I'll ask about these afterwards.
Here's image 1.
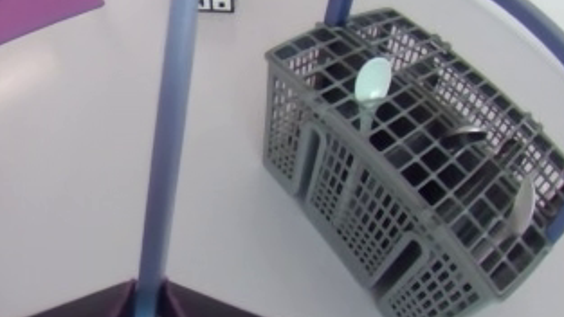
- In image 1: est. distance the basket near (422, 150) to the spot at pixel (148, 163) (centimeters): 24
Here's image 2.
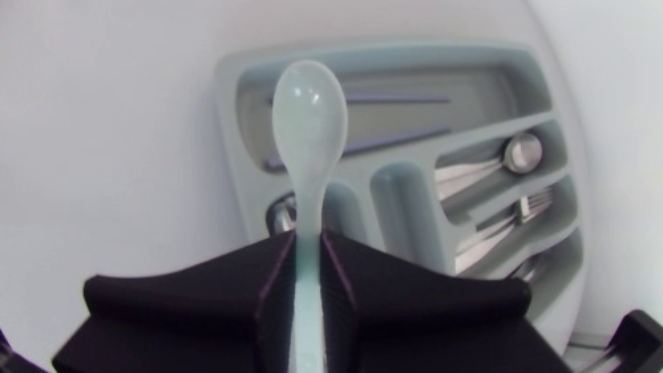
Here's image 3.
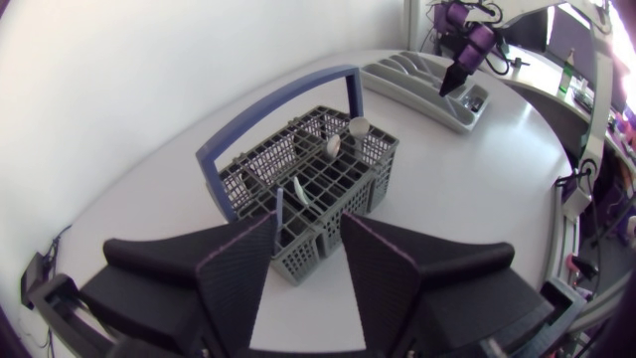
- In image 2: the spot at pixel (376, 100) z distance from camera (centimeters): 24
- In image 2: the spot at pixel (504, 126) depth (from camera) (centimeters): 23
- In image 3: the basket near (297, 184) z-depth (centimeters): 23
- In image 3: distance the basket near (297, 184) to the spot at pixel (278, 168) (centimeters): 5
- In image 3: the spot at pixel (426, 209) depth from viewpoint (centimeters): 33
